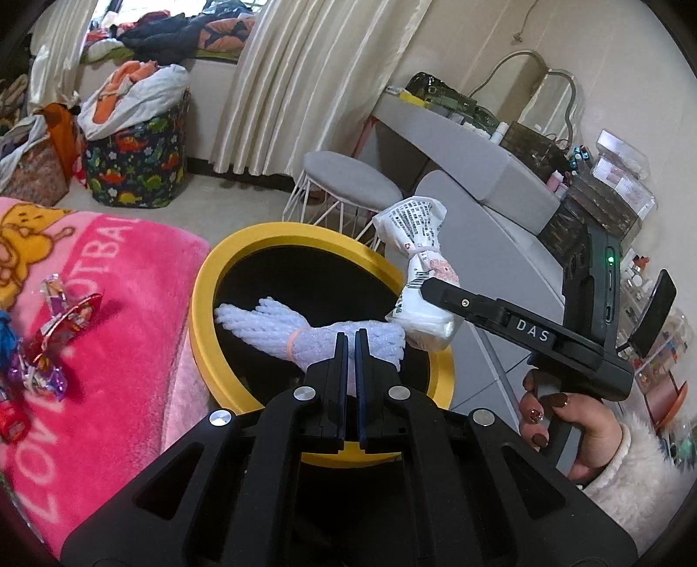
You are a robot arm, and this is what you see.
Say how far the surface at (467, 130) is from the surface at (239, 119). 928 millimetres.
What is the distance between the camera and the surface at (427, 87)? 1020 millimetres.
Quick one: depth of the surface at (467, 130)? 591 millimetres.
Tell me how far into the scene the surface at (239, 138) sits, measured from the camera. 1046 millimetres.
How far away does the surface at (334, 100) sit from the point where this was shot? 1020 millimetres.
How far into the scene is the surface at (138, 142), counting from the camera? 660 millimetres.
